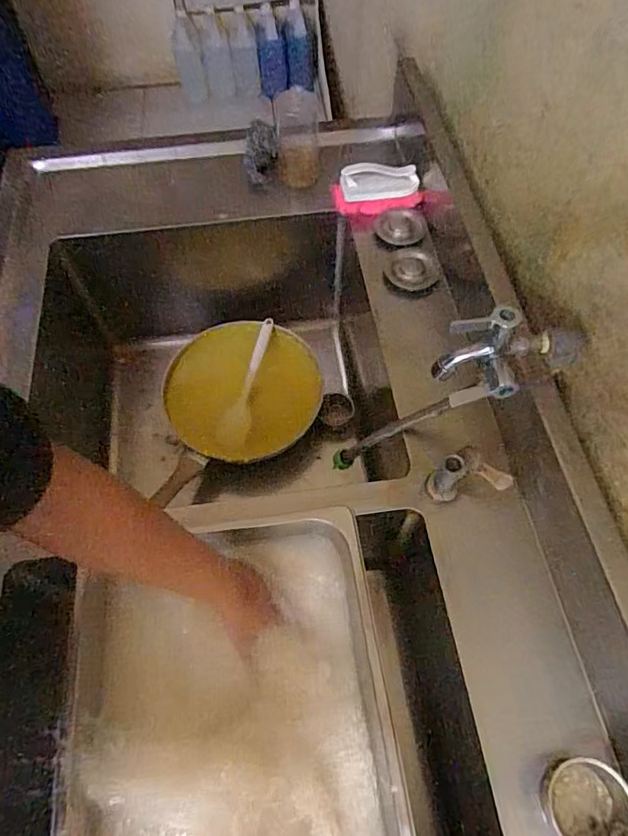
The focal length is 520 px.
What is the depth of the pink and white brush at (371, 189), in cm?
85.8
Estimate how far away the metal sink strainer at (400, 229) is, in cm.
85.4
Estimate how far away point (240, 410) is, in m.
0.993
